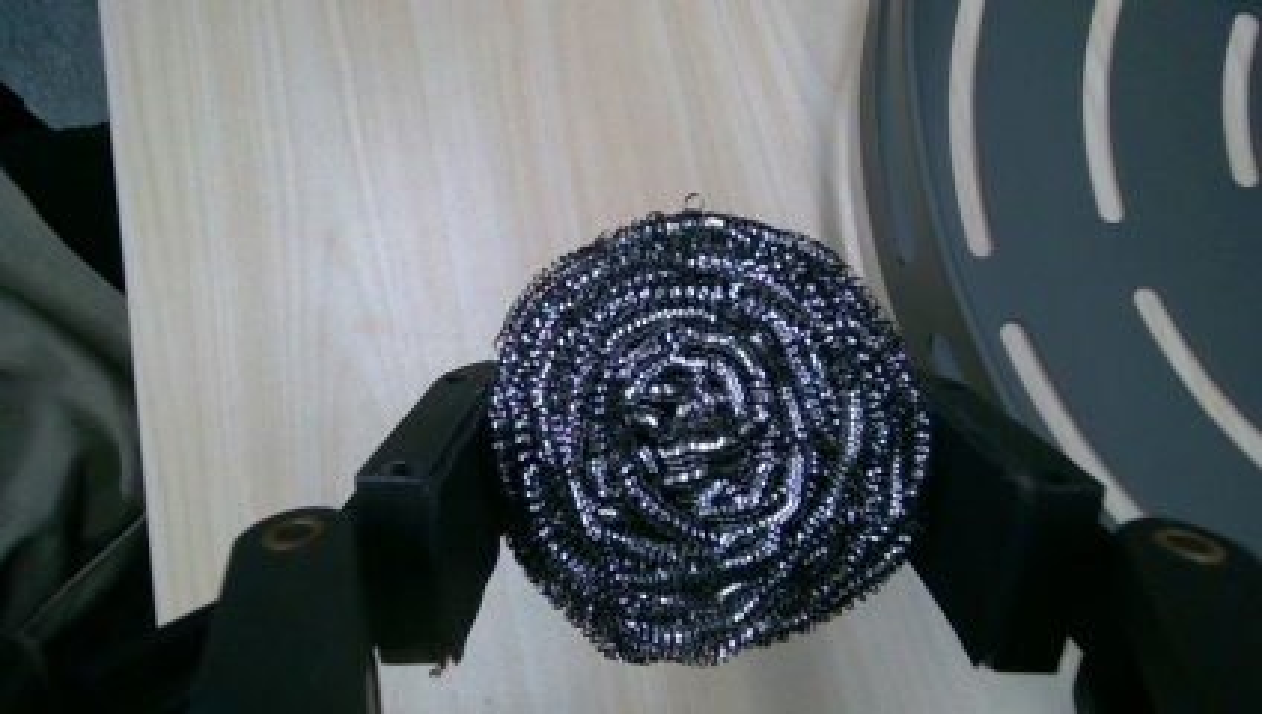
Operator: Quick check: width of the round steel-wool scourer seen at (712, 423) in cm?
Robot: My estimate is 5.2 centimeters.
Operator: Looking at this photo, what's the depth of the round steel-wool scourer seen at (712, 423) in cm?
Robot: Its depth is about 7.7 centimeters.
